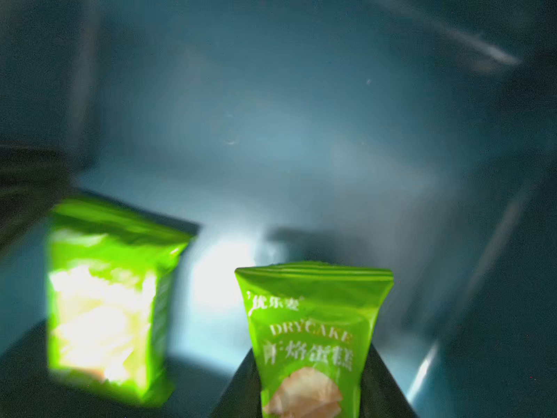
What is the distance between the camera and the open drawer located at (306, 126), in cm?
10.0 centimeters or so.
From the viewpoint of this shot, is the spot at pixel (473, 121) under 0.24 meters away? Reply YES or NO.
YES
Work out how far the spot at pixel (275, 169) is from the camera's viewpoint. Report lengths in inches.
It's 4.1 inches away.
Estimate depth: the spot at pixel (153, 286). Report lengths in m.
Looks like 0.107 meters.
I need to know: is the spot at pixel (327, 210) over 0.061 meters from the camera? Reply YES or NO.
YES
